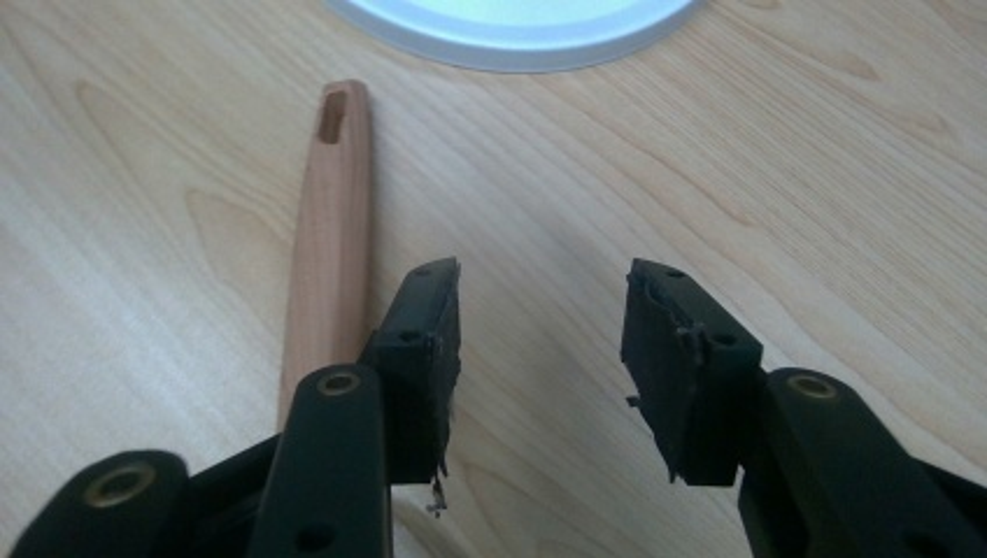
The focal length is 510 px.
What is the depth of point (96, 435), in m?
0.145
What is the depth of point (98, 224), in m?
0.162
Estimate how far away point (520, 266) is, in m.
0.171
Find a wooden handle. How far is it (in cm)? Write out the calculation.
Position in the image: (331, 266)
Edge pixels: (295, 252), (369, 259)
Apparent size = √((369 − 295)² + (259 − 252)²) = 74 px
Actual size ≈ 2.2 cm
Distance from the camera = focal length × actual size / apparent size = 510 × 2.2 / 74 = 15.2 cm
